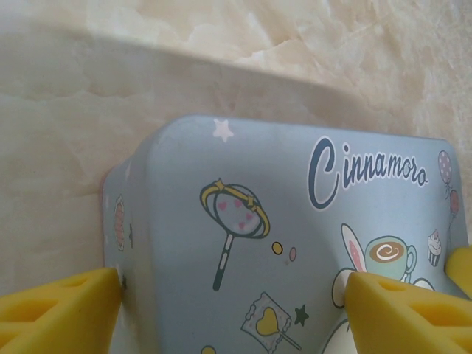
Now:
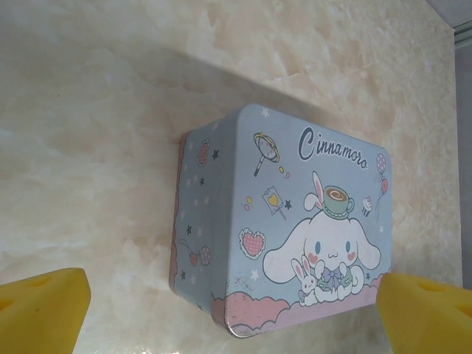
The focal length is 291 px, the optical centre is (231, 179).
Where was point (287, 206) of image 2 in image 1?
[301, 320]
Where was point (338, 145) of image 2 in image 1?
[380, 157]
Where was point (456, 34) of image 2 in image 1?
out of view
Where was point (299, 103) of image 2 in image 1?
[296, 85]
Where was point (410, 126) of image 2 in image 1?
[442, 90]
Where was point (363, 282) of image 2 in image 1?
out of view
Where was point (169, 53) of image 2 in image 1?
[53, 35]
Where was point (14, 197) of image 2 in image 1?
out of view
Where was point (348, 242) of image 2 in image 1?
hidden
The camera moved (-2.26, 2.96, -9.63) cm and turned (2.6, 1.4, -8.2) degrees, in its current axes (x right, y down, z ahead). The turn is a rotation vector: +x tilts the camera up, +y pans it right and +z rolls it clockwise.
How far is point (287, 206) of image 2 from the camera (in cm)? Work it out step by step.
Same point in image 1: (301, 320)
Lens distortion: small
Without the rotation = (301, 320) rotated by (-2.6, -1.4, 8.2) degrees = (273, 344)
Shift in y = 344 - 206 = 138 px
Pixels from centre = 344 - 179 = 165 px
Depth = (focal length * move down - pixels from centre * move ahead) / shift = (291 * 2.96 - 165 * (-9.63)) / 138 = (861.36 - (-1588.95)) / 138 = 2450.31 / 138 = 17.8 cm
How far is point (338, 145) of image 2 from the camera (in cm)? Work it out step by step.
Same point in image 1: (380, 157)
Lens distortion: small
Without the rotation = (380, 157) rotated by (-2.6, -1.4, 8.2) degrees = (372, 191)
Shift in y = 191 - 145 = 46 px
Pixels from centre = 191 - 179 = 12 px
Depth = (focal length * move down - pixels from centre * move ahead) / shift = (291 * 2.96 - 12 * (-9.63)) / 46 = (861.36 - (-115.56)) / 46 = 976.92 / 46 = 21.2 cm
